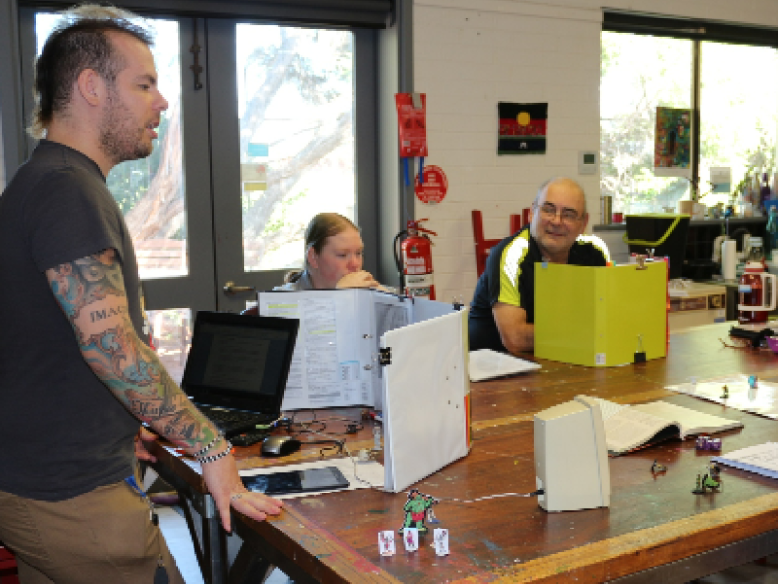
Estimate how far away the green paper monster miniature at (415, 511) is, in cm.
138.9
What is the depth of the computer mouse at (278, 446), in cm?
187.3
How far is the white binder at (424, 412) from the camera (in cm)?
166.7
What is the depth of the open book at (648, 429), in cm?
197.1
